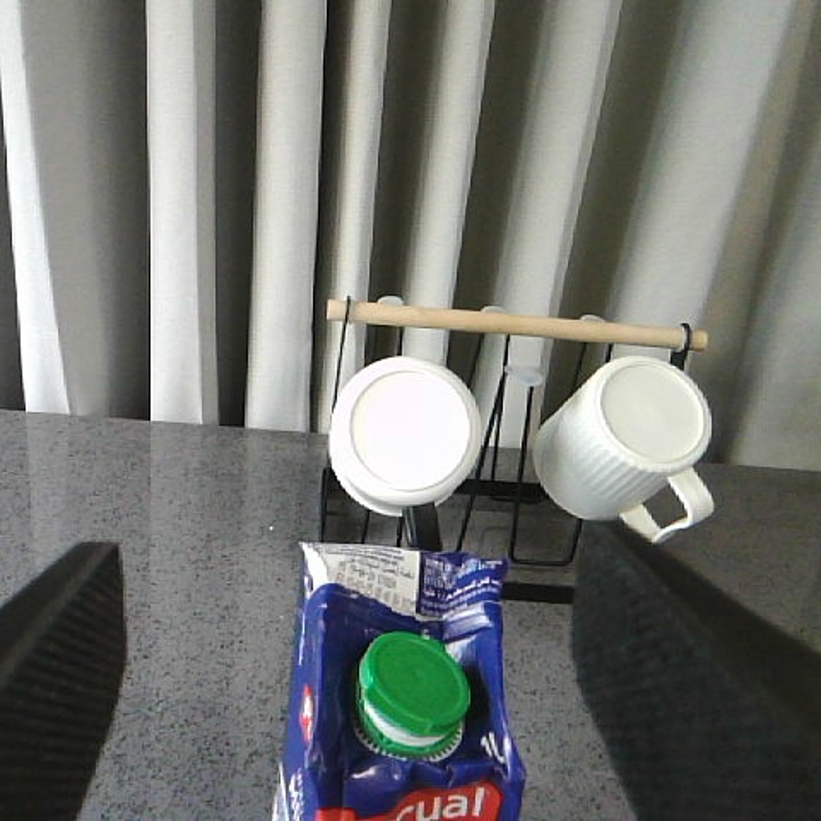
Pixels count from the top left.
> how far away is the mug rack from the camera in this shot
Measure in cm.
Approximately 66.2 centimeters
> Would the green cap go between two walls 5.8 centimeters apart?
Yes
